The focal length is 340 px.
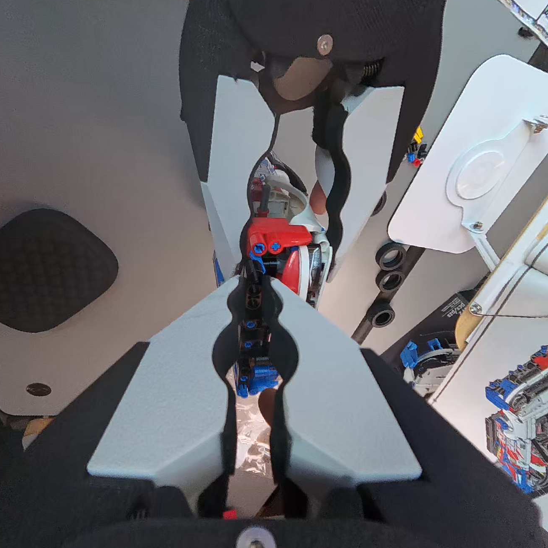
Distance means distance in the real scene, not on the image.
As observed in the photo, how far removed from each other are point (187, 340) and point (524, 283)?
14.54 inches

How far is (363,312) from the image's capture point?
0.593 metres

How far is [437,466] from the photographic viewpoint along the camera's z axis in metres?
0.062

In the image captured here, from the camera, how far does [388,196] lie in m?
0.469

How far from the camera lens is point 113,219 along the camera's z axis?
0.404 meters

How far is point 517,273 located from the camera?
35.0 cm

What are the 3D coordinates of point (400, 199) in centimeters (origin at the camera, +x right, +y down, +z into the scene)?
(16.8, -9.4, 47.7)

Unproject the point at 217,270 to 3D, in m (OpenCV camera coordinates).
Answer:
(-0.040, 0.000, 0.241)

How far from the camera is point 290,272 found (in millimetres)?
171

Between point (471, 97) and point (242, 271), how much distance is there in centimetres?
38.5

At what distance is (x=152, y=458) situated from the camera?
6.1cm

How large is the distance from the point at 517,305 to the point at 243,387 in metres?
0.316

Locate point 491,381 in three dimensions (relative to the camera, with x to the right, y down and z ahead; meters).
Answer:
(0.255, 0.130, 0.399)

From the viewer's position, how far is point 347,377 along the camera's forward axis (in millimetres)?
83

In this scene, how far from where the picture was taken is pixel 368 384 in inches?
3.20

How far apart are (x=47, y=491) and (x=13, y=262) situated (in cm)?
42.7
